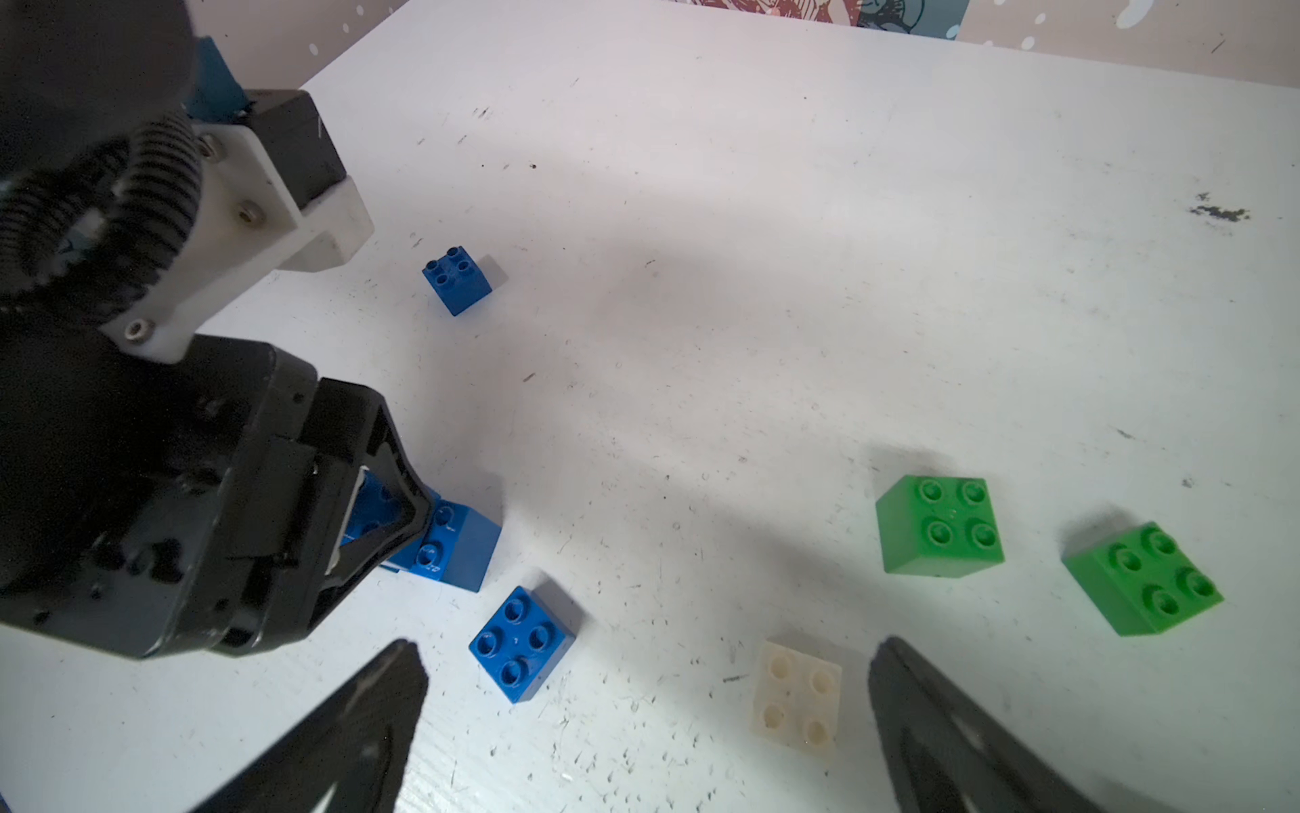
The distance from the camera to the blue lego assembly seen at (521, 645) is 19.8 cm.
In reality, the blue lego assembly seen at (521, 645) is 3.4 cm wide.
